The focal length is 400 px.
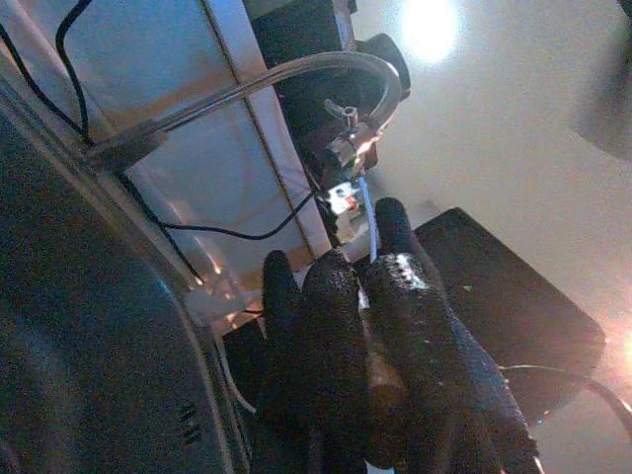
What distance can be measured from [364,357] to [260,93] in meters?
0.475

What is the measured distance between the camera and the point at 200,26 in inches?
16.57

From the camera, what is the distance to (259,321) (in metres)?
0.575

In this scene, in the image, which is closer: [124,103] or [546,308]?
[124,103]

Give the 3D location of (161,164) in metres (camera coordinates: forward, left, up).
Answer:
(0.518, 0.205, 0.093)

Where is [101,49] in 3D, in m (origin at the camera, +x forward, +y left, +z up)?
(0.398, 0.219, 0.187)

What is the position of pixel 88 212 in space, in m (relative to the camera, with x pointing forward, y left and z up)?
(0.408, 0.238, 0.024)

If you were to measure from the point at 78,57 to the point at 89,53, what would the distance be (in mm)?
11

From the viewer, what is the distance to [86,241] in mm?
422

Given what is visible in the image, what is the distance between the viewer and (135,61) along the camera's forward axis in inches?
16.46

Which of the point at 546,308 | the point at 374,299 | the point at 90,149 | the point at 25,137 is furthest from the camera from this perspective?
the point at 546,308

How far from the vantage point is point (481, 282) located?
592 mm

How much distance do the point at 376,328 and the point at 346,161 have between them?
0.273 meters

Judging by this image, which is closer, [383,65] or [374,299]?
[374,299]

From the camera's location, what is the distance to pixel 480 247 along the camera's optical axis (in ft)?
2.097

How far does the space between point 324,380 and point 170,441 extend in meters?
0.435

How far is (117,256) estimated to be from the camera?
0.448 meters

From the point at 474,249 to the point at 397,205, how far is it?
0.539 meters

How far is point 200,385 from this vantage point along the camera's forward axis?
0.454 metres

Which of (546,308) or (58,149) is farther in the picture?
(546,308)

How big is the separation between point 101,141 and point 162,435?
325mm

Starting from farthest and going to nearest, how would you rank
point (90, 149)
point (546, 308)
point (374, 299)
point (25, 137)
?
point (546, 308) → point (90, 149) → point (25, 137) → point (374, 299)

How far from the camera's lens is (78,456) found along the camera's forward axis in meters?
0.415
